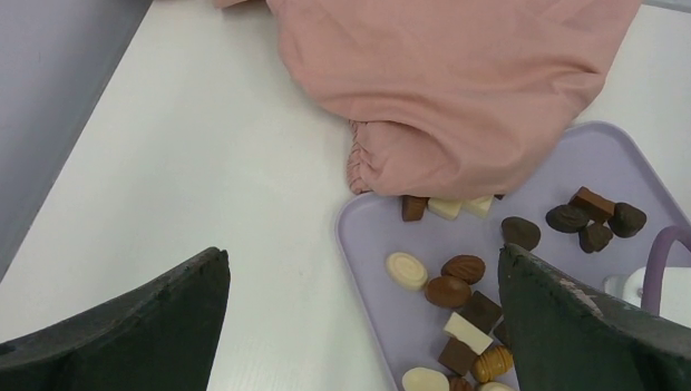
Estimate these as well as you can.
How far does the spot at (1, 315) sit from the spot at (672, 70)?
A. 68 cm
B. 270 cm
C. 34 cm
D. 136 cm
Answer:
A
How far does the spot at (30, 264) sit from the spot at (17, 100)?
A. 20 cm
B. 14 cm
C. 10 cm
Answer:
B
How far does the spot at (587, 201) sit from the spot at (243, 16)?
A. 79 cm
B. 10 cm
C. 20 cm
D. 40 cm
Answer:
D
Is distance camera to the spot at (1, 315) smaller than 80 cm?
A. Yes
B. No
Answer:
A
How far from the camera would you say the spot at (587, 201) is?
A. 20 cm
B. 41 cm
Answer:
B
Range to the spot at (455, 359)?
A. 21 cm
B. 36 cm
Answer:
B
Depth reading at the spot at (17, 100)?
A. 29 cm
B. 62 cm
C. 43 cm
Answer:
C
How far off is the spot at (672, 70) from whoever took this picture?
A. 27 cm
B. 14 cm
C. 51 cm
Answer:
C
